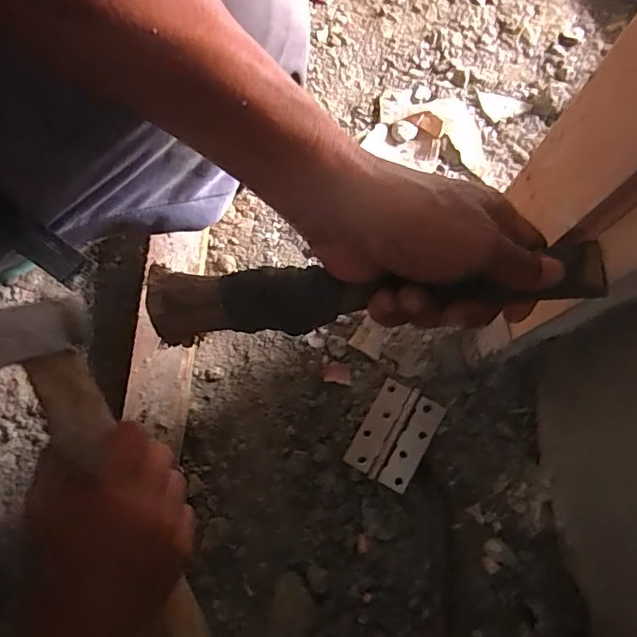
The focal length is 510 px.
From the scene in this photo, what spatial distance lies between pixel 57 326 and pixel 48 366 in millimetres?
27

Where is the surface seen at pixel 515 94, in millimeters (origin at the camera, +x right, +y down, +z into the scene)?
(265, -301, 688)

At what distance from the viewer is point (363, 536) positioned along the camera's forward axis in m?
0.525

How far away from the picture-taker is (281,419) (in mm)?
555

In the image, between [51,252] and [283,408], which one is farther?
[283,408]

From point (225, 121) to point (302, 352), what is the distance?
0.349 m

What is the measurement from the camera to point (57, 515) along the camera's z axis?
310 millimetres

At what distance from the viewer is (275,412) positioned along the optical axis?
21.95 inches

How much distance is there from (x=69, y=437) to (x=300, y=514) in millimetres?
297

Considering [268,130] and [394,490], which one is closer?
[268,130]

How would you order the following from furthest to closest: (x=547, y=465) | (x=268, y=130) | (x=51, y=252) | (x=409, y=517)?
1. (x=409, y=517)
2. (x=547, y=465)
3. (x=51, y=252)
4. (x=268, y=130)

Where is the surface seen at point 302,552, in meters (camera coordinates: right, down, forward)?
(-0.017, 0.239, 0.525)

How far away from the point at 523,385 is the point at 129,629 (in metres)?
0.479

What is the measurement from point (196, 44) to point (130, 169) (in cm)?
11.0

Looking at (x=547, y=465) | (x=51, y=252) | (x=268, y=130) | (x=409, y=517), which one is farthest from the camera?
(x=409, y=517)

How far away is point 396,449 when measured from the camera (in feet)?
1.746

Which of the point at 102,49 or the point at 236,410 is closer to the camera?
the point at 102,49

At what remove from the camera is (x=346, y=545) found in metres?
0.523

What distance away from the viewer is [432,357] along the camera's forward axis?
0.538m

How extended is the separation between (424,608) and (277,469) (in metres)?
0.198

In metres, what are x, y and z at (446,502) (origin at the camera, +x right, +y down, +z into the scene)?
(0.133, 0.190, 0.531)

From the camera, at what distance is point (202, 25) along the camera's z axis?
9.18 inches

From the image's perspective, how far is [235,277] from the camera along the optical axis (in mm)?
292
